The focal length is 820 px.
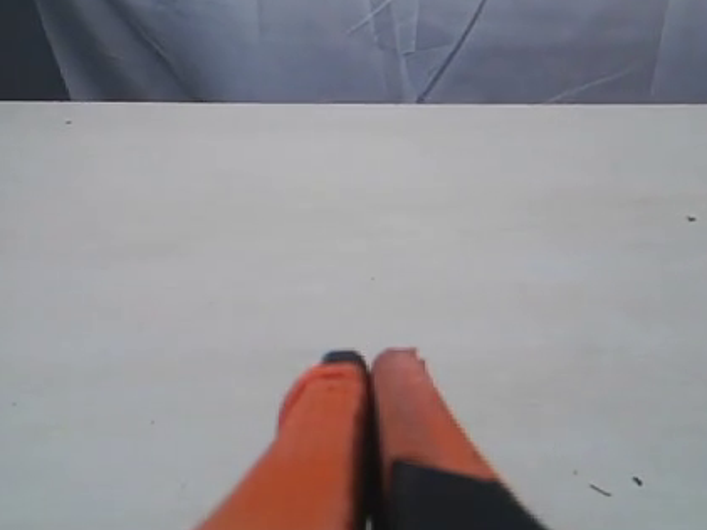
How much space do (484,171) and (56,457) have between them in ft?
1.15

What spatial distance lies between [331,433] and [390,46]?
0.75 metres

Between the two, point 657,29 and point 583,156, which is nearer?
point 583,156

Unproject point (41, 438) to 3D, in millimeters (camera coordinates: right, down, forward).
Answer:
(-136, 75, 373)

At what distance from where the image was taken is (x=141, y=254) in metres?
0.49

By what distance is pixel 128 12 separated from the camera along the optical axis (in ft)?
2.78

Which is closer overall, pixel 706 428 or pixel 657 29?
pixel 706 428

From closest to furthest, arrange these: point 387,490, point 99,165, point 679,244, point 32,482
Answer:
1. point 387,490
2. point 32,482
3. point 679,244
4. point 99,165

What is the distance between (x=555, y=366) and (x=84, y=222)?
0.978 feet

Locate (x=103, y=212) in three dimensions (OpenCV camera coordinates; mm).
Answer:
(-161, -34, 534)

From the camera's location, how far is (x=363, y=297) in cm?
46.1

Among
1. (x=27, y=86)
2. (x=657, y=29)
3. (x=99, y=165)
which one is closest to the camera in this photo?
(x=99, y=165)

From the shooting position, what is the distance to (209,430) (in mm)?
378

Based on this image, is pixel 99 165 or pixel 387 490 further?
pixel 99 165

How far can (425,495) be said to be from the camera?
81 millimetres

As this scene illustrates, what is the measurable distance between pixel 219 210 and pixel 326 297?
118mm

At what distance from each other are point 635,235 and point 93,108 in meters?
0.43

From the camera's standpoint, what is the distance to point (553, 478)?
1.175 ft

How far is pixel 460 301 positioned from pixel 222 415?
0.15 metres

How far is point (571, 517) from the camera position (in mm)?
343

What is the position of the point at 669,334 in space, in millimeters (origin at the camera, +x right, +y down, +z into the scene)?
(166, 36, 440)

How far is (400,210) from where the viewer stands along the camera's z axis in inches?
21.32

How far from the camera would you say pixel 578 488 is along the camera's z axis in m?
0.35
